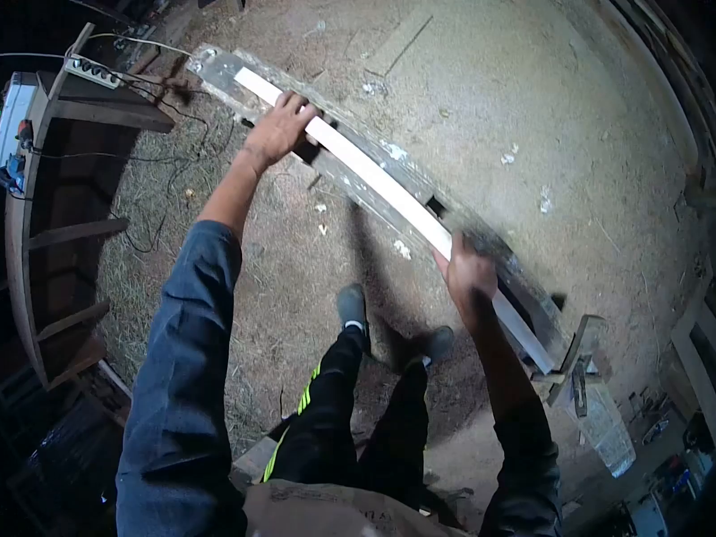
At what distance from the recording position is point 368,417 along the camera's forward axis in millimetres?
1243

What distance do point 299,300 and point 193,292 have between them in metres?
0.932

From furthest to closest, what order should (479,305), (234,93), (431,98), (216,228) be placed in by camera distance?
(431,98)
(234,93)
(479,305)
(216,228)

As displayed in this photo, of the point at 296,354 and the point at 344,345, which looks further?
the point at 296,354

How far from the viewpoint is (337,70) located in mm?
885

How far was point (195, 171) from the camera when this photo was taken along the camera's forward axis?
104.4 cm

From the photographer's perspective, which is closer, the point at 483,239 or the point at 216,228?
the point at 216,228

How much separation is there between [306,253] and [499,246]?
779mm

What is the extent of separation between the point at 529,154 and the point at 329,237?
2.837 feet

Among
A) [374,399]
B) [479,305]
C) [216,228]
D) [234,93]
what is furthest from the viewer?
[374,399]

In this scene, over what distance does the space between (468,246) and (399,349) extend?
2.713 feet

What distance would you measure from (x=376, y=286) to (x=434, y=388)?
22.08 inches

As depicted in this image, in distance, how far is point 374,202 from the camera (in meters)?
0.533

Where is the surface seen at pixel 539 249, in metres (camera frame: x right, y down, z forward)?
(0.717, -0.074, 0.918)

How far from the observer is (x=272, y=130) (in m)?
0.400

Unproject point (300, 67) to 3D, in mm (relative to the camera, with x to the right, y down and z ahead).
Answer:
(-219, -819, 889)

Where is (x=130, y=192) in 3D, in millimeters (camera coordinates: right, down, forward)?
(-1237, -424, 1088)

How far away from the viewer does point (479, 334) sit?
0.383m

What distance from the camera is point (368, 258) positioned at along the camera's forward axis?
1.090 meters

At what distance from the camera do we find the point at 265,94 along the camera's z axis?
1.389 feet

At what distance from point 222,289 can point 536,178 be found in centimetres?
107.4

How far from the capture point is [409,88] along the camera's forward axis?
853 mm

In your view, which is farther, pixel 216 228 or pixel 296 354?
pixel 296 354
